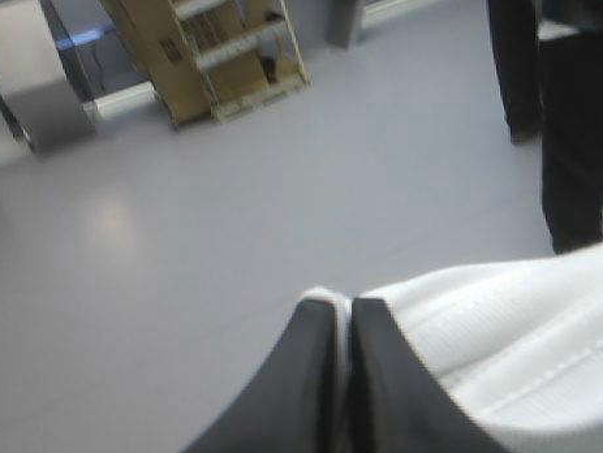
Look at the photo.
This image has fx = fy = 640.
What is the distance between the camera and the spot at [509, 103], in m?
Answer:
2.62 metres
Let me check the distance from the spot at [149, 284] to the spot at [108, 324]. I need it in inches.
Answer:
8 inches
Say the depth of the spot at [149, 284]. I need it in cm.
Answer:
243 centimetres
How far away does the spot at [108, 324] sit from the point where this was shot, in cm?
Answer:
228 centimetres
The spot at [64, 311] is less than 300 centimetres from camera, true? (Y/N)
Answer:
Y
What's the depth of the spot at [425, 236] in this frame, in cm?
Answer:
220 centimetres
